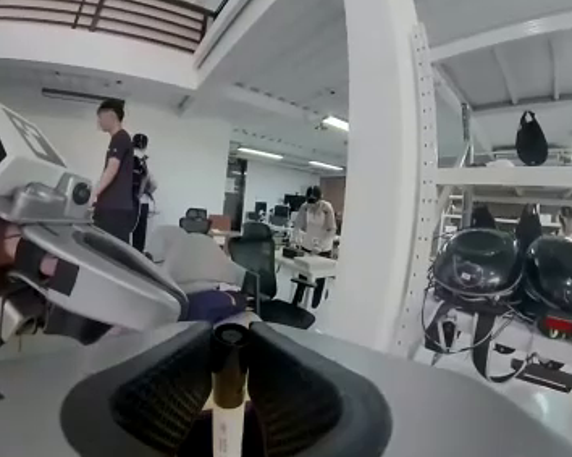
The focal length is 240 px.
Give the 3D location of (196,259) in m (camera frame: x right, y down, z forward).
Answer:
(-0.502, 0.181, 1.315)

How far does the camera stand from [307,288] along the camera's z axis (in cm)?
215.1

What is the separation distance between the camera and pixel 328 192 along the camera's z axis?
18.428 ft

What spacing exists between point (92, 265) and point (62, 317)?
8.7 cm

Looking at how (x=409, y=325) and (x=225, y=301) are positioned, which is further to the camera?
(x=225, y=301)

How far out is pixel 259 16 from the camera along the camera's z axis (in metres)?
1.43

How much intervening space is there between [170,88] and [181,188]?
1723 millimetres

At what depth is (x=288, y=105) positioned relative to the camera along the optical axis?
3.59 m

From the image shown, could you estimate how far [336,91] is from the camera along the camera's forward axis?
3.08 m

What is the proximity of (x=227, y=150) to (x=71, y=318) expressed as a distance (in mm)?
4515

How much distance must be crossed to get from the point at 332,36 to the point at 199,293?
2.43 metres

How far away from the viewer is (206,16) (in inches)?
102.52

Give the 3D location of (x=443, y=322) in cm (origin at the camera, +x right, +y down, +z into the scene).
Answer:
(48.1, 28.1, 68.8)

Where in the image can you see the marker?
(225,428)

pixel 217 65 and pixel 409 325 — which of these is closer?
pixel 409 325

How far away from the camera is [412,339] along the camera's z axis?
31.95 inches

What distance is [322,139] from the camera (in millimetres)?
4924

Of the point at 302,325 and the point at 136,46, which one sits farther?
the point at 136,46
